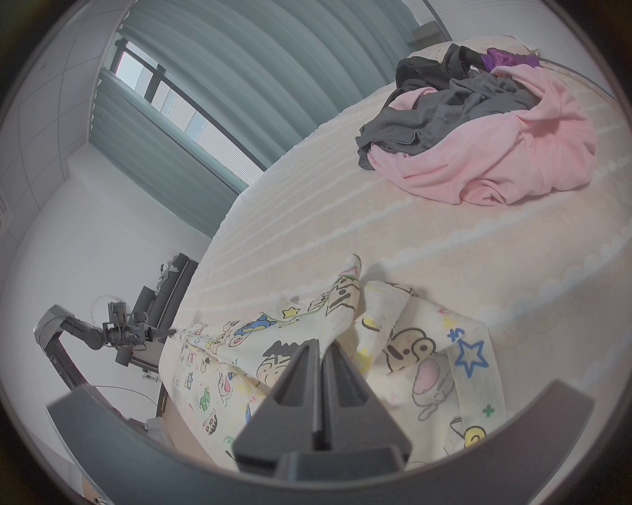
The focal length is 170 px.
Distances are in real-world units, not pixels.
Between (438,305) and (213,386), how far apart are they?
343 millimetres

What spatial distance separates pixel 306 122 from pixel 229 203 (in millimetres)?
1341

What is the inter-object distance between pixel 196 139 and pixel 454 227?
2209 millimetres

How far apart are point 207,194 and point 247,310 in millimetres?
2172

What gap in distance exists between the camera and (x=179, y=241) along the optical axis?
2.17 m

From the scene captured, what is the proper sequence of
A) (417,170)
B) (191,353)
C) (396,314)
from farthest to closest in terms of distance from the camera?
(191,353)
(417,170)
(396,314)

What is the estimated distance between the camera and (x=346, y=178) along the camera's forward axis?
326 mm

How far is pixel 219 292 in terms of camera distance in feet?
1.47

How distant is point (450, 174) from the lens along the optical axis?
0.14 meters

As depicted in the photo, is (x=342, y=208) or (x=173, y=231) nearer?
(x=342, y=208)

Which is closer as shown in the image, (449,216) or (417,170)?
(449,216)

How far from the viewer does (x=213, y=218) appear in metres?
2.23

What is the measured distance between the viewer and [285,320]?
181mm

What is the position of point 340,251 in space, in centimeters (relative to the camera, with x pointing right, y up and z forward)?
(3.3, 0.2, 22.6)

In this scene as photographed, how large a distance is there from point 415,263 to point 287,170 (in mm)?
732

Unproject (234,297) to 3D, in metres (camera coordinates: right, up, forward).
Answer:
(-0.185, -0.103, 0.360)

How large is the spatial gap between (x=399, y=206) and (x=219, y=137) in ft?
6.36

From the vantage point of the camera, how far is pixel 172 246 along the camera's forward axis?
6.806 ft

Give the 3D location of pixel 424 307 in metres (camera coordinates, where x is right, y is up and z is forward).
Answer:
(0.078, -0.040, 0.107)

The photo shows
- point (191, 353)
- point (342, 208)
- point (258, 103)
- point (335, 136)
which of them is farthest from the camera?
point (258, 103)

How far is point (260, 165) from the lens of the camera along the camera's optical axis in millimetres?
1590

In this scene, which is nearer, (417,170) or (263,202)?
(417,170)

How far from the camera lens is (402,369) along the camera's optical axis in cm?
9.7
